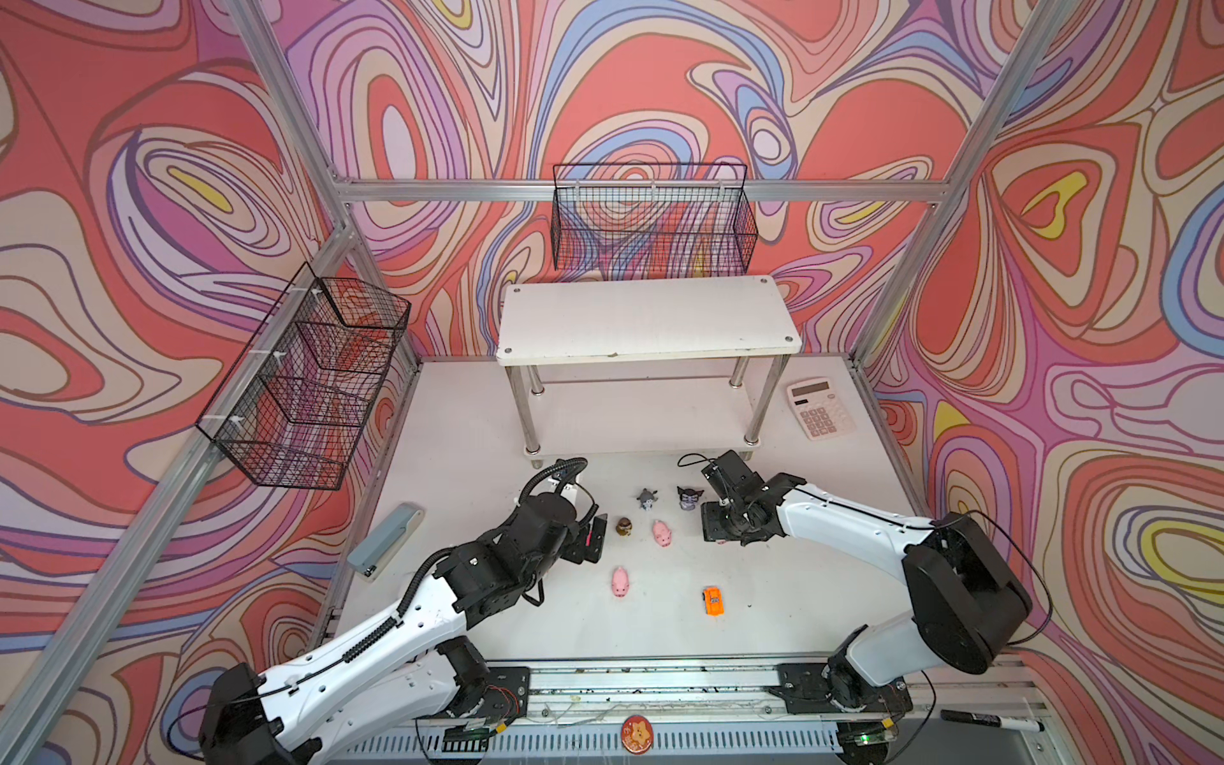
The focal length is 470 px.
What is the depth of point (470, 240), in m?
1.018
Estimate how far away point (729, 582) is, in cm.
86.0
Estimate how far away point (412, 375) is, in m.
1.248
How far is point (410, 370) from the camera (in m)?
1.259
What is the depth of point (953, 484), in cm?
93.5
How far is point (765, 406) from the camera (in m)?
0.886
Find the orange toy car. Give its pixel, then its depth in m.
(711, 596), 0.823 m
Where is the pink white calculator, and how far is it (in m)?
(820, 410), 1.098 m
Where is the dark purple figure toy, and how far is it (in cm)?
(688, 496), 92.0 cm
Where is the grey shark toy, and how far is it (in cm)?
(647, 498), 93.6 cm
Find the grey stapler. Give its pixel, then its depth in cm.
(389, 536), 87.0 cm
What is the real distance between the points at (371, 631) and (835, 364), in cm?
117.7
